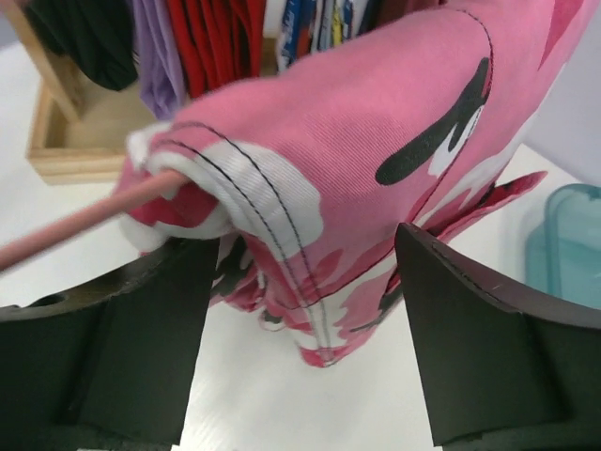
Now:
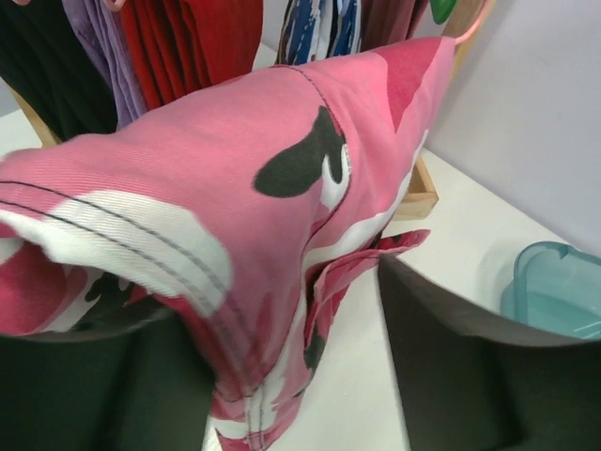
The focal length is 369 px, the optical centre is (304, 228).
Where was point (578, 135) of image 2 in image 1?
out of view
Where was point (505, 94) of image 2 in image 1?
hidden
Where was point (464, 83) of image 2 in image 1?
hidden
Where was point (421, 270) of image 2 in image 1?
hidden
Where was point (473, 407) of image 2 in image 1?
on the gripper
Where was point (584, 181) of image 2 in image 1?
out of view
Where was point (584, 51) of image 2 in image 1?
out of view
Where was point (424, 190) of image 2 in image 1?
hidden
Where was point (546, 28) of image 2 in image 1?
out of view
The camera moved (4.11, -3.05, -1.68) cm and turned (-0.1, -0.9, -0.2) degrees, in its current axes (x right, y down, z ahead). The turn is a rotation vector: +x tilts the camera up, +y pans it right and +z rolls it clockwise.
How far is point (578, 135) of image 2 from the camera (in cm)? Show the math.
Match in image 1: out of view, so can't triangulate
Depth: about 52.1 cm
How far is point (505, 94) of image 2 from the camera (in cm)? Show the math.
Match in image 1: hidden, so can't triangulate
Depth: about 54.6 cm
